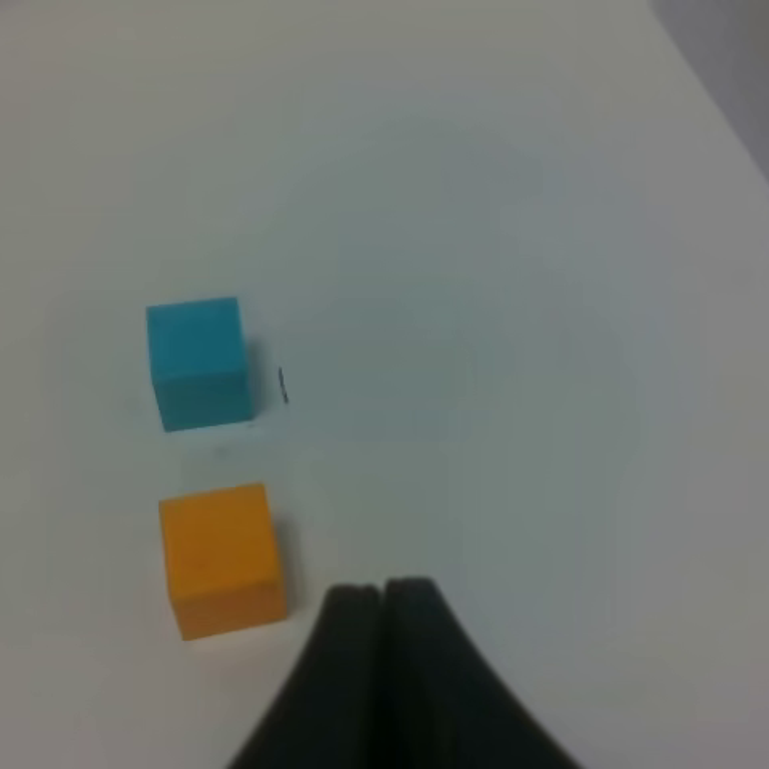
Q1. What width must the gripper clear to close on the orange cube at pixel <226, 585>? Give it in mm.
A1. 40 millimetres

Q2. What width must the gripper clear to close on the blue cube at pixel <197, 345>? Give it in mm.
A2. 40 millimetres

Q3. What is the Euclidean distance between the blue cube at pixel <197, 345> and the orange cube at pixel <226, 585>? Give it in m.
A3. 0.111 metres

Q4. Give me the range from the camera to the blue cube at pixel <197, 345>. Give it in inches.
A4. 16.1 inches

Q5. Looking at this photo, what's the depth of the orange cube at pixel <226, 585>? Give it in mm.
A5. 344 millimetres

